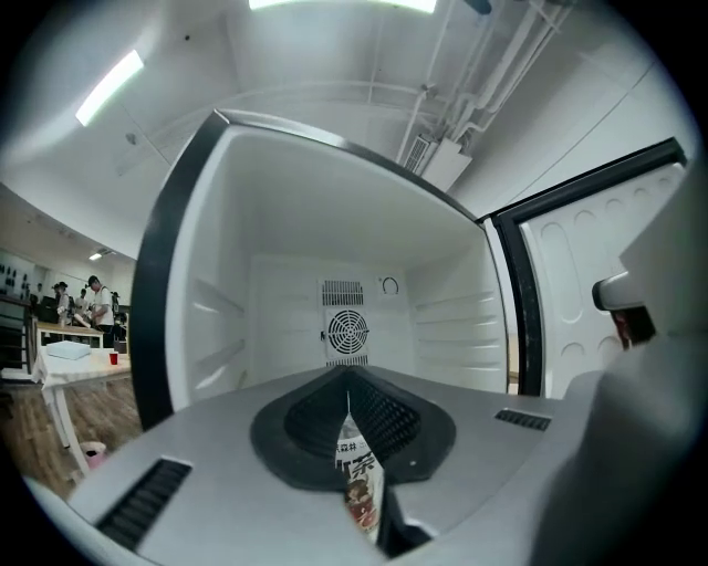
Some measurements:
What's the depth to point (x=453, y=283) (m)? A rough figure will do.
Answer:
Approx. 0.30 metres.
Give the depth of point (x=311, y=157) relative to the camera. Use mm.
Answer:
Approx. 113 millimetres.
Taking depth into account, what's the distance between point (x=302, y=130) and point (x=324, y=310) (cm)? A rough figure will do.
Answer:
Approx. 26 centimetres.
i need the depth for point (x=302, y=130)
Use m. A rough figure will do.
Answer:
Approx. 0.10 metres.
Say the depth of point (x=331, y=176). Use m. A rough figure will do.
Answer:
Approx. 0.13 metres.
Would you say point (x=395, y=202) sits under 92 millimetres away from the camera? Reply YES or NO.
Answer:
NO.
